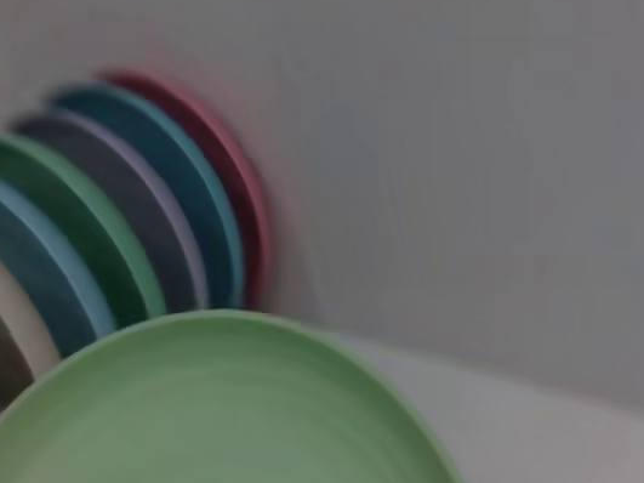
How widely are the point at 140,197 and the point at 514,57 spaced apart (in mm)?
213

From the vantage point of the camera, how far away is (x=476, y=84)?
0.366m

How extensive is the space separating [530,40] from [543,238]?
0.104 meters

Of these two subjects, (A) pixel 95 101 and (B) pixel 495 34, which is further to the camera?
(A) pixel 95 101

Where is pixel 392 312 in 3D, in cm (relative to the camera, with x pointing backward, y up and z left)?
(-47.1, -4.6, -4.5)

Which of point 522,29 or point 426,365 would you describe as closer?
point 522,29

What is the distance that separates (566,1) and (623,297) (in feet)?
0.502

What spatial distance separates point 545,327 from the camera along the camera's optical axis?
41.6 centimetres

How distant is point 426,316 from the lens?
45.8cm

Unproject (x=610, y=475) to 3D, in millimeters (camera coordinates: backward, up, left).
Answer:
(-398, -124, -153)

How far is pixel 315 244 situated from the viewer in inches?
18.69

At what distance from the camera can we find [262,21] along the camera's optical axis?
0.408 m

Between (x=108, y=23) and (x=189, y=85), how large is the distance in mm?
66

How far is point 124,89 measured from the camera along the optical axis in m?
0.471

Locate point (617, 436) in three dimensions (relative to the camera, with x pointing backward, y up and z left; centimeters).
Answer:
(-41.3, -10.8, -16.3)

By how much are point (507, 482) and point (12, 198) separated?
301 millimetres

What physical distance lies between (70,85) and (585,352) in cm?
35.4

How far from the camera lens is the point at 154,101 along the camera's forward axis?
46.2 cm

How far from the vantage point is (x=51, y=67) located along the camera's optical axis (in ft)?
1.681

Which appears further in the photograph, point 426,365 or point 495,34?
point 426,365

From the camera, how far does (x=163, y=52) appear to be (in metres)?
0.455
